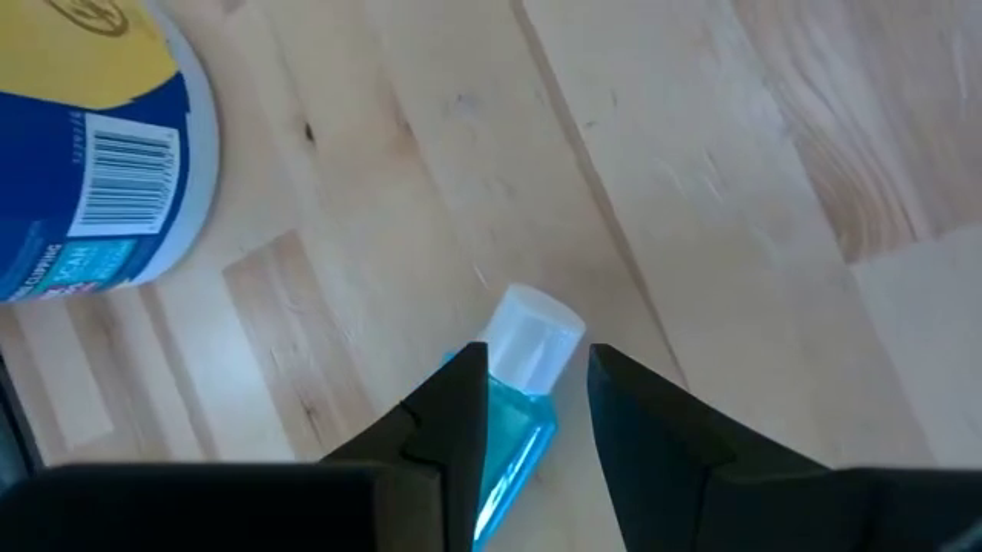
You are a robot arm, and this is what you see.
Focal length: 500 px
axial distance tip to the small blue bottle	1.7cm.
